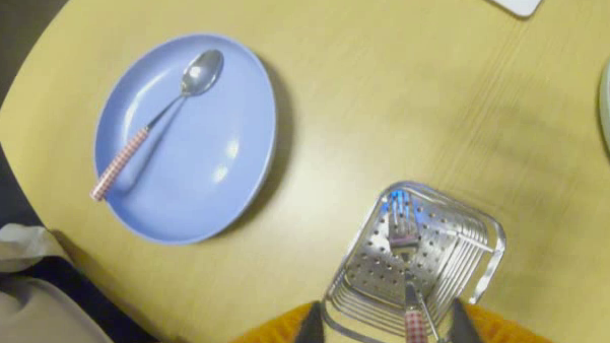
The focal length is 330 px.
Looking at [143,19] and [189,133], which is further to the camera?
[143,19]

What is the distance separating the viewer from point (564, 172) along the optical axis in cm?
23.0

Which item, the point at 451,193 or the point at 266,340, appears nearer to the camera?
the point at 266,340

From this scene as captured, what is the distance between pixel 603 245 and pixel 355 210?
0.245 meters

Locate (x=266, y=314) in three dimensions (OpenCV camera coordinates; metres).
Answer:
(-0.044, 0.152, 0.289)

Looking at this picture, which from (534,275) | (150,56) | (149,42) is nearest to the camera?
(534,275)

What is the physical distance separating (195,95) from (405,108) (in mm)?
202

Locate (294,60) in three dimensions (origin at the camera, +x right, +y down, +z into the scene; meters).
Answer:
(-0.014, -0.119, 0.300)

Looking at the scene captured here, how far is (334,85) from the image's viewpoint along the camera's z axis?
0.288m

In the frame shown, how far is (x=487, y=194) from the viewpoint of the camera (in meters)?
0.248

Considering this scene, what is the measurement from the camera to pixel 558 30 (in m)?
0.238

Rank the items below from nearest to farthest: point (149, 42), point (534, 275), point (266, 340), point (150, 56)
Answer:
point (266, 340) < point (534, 275) < point (150, 56) < point (149, 42)

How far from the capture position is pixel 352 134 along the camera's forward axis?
281mm

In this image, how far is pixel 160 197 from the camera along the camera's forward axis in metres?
0.313

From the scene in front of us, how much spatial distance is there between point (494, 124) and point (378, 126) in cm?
10.3

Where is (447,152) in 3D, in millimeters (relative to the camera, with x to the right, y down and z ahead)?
(118, -19, 260)

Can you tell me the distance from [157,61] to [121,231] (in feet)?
0.704

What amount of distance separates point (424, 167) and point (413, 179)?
0.014m

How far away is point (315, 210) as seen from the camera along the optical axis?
28.3 centimetres

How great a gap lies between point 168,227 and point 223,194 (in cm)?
6.8

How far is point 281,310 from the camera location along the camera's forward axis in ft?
0.934

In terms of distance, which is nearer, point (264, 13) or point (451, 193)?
point (451, 193)

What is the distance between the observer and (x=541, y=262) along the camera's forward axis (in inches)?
9.01
